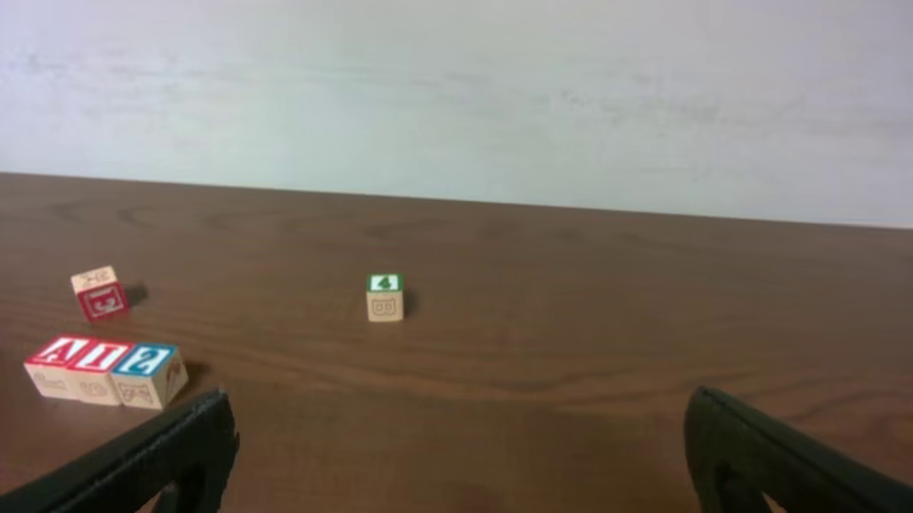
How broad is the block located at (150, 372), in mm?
48
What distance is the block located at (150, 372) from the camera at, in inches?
11.5
